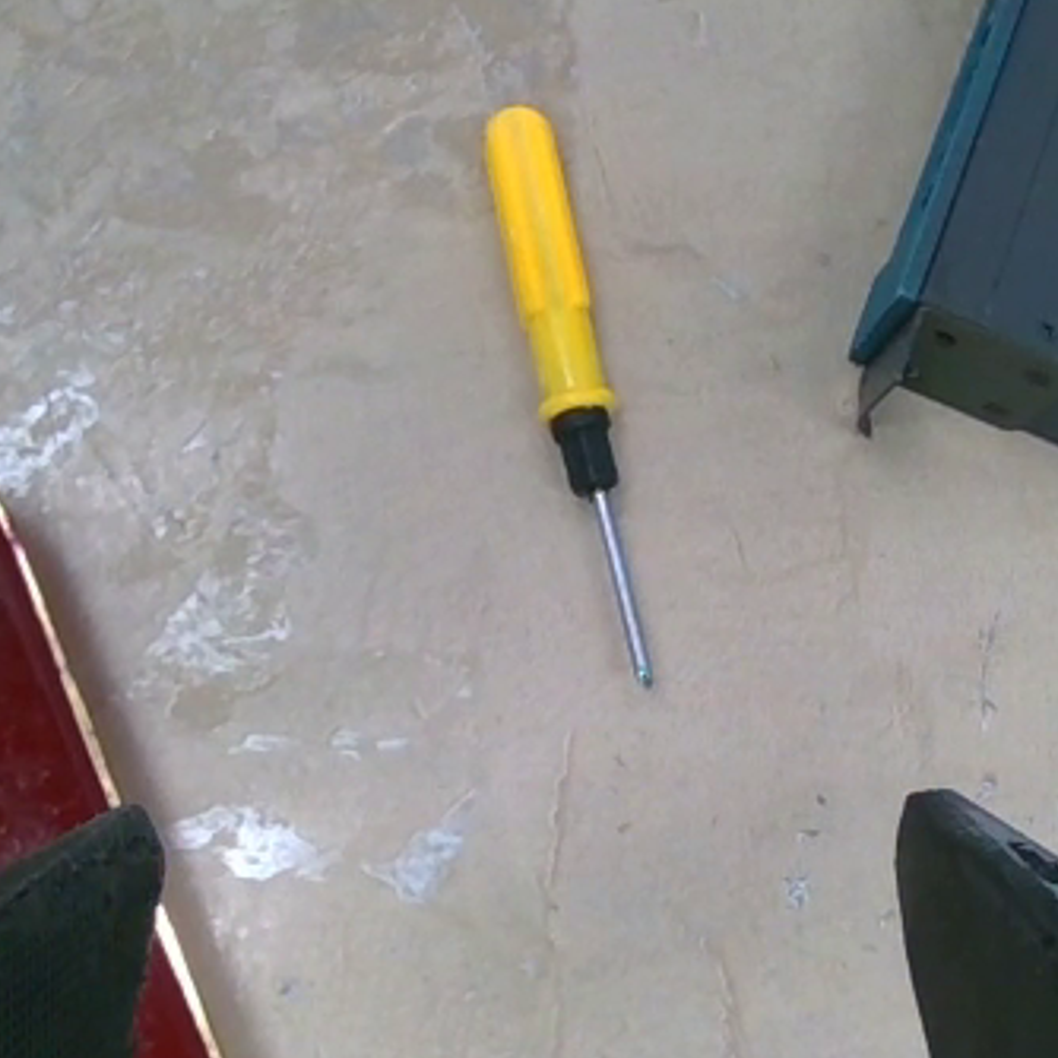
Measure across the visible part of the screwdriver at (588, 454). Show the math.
Actual span ~ 14.4 cm
Endpoints: (508, 108), (641, 682)
Span in the image = sqrt((641 - 508)**2 + (682 - 108)**2) = 589 px
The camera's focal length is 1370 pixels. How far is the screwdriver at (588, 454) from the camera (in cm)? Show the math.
Depth = focal length * actual span / span in the image = 1370 * 14.4 / 589 = 33.5 cm
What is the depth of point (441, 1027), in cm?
30.7
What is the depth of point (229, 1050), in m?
0.301
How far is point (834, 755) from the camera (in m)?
0.329
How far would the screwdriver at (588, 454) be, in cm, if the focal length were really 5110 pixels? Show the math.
Depth = focal length * actual span / span in the image = 5110 * 14.4 / 589 = 124.9 cm
